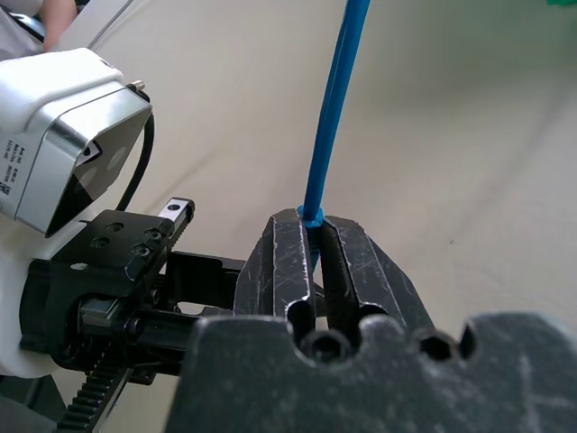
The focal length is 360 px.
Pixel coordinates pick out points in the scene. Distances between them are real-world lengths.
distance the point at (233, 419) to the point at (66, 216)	97 mm
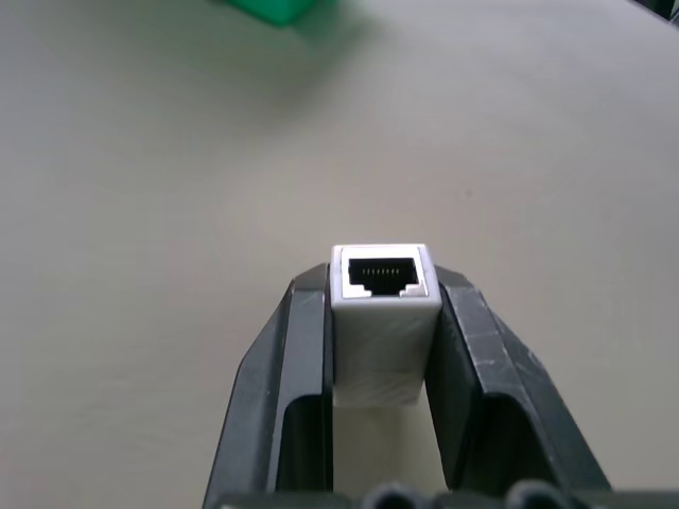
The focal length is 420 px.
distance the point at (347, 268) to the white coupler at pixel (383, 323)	13 mm
